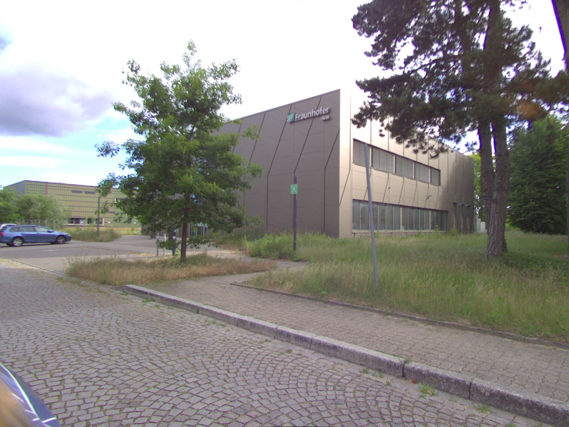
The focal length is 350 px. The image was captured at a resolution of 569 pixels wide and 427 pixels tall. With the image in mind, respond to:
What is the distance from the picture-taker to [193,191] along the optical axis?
10109 mm

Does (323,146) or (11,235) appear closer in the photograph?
(323,146)

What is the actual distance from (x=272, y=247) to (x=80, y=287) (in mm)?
8852

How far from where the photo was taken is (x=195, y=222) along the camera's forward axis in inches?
447

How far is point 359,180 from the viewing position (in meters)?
23.6

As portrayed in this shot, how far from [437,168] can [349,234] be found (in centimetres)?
1697

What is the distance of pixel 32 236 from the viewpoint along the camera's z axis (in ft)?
86.5

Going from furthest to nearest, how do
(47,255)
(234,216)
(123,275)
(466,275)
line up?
(47,255) > (234,216) > (123,275) > (466,275)

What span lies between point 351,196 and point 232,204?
45.7 ft

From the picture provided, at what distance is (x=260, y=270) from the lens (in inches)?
443

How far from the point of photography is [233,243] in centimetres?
2333

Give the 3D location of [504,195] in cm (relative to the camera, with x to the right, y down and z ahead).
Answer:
(742, -59, 1160)

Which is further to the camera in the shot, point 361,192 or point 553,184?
point 553,184

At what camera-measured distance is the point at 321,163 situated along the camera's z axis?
23.5 meters

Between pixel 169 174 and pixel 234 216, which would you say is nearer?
pixel 169 174

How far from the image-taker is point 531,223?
4099 cm

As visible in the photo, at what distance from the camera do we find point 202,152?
12475 millimetres

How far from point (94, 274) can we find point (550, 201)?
48.8 meters

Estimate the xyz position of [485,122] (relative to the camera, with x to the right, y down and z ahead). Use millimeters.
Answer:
(4705, -2050, 8050)

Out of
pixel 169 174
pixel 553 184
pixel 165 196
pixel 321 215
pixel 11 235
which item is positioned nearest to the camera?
pixel 169 174

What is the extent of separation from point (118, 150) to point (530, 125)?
10711 mm

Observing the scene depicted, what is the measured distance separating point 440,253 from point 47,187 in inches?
3530

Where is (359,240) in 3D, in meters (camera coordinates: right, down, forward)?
(4.42, 1.55, 20.69)
